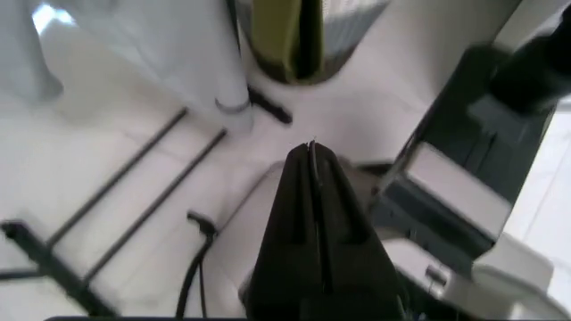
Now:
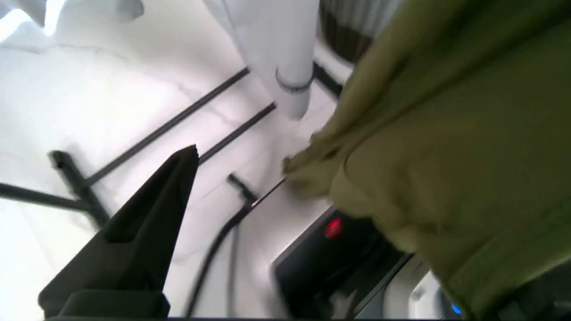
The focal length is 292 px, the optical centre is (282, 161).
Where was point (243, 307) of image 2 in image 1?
out of view
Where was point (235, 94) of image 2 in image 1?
[182, 131]
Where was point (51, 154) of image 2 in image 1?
[1, 226]
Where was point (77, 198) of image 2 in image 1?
[35, 265]
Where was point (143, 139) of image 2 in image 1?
[97, 191]
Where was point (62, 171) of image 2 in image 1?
[14, 241]
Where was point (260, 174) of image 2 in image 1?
[217, 205]
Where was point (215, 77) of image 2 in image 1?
[159, 118]
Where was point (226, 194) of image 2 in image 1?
[187, 232]
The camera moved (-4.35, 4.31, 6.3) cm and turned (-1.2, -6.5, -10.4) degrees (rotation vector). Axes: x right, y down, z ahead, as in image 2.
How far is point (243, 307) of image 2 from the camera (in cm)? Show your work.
Same point in image 1: out of view, so can't triangulate
Estimated depth ~ 46.7 cm
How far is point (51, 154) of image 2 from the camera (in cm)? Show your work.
Same point in image 1: (1, 226)
Lens distortion: small
With the camera's turn undone = (1, 226) rotated by (1.2, 6.5, 10.4) degrees = (54, 170)
Parallax in y = 170 - 154 = 16 px
Pixels from centre = 170 - 161 = 9 px
Depth = (focal length * move down - pixels from centre * move ahead) / parallax = (292 * 4.31 - 9 * 6.3) / 16 = (1258.52 - 56.7) / 16 = 1201.82 / 16 = 75.1 cm
